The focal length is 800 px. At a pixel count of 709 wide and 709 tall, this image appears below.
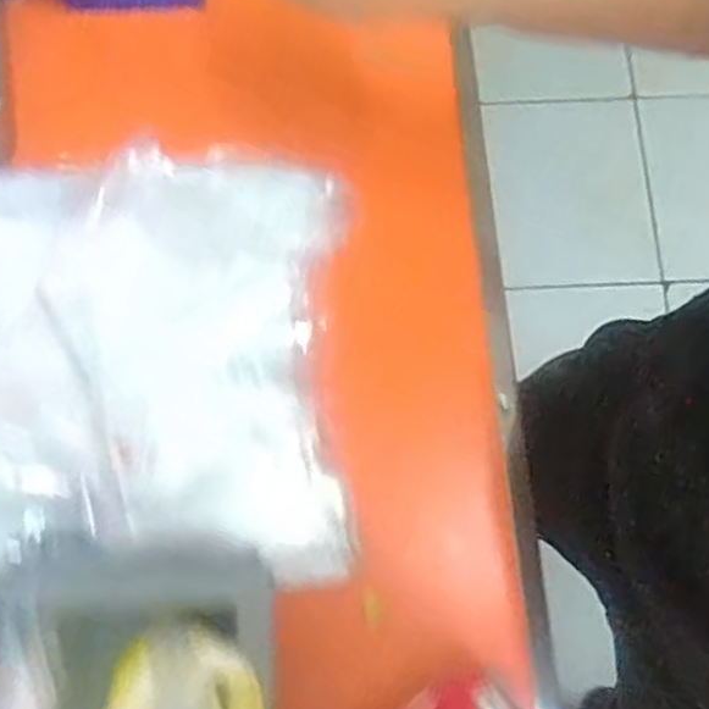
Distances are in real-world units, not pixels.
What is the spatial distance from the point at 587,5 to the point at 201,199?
10.53 inches

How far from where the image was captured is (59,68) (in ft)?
2.406

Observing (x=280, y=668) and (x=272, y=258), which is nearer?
(x=280, y=668)

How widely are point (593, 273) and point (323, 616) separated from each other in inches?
41.34

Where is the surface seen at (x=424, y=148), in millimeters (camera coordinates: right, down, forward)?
(69, -200, 818)

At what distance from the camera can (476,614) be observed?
1.677 ft

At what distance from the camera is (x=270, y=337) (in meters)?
0.556

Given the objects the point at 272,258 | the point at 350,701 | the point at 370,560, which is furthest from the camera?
the point at 272,258

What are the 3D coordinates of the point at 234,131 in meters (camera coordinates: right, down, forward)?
(-0.115, -0.211, 0.800)

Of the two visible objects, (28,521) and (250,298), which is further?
(250,298)

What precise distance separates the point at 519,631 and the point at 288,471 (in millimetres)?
185

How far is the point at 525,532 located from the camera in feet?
1.777

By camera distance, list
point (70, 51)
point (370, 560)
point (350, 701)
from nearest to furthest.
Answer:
point (350, 701) → point (370, 560) → point (70, 51)

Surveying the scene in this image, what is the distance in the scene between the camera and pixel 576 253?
1401 mm

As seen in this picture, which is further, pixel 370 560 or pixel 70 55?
pixel 70 55

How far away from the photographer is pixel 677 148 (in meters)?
1.271

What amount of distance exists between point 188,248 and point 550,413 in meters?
0.271

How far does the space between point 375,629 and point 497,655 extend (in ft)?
0.264

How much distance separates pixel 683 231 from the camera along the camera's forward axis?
1381 mm

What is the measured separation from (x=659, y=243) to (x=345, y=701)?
1.124 m

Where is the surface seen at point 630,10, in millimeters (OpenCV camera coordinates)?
(142, -175, 433)

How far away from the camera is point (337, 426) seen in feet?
1.806

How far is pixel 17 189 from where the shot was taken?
0.542 meters
